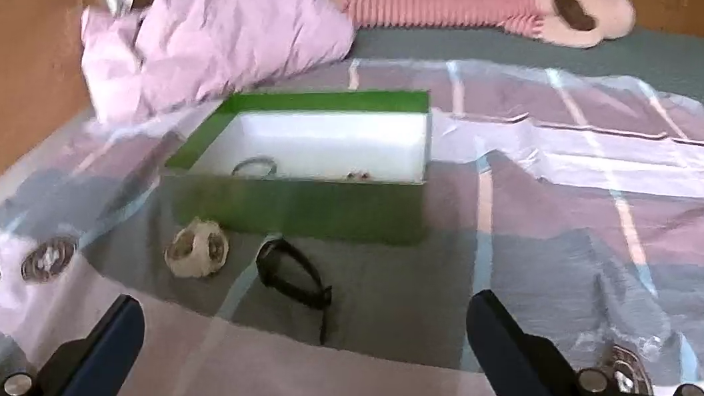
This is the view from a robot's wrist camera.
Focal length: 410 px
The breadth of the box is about 297 mm.
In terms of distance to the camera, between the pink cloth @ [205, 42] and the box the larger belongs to the pink cloth.
